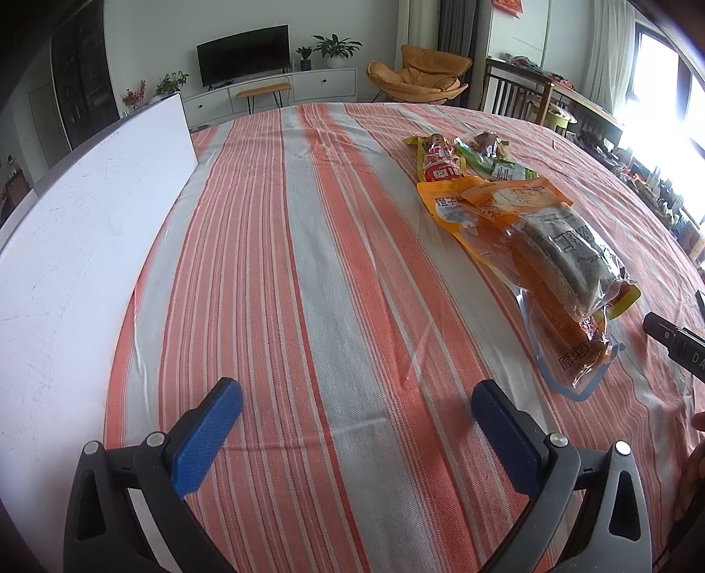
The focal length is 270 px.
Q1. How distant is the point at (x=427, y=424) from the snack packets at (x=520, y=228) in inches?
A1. 5.1 in

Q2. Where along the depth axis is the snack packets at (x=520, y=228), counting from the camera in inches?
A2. 5.7 in

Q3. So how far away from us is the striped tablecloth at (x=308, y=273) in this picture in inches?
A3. 6.0 in

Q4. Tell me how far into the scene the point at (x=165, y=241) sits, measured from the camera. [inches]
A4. 6.9 in

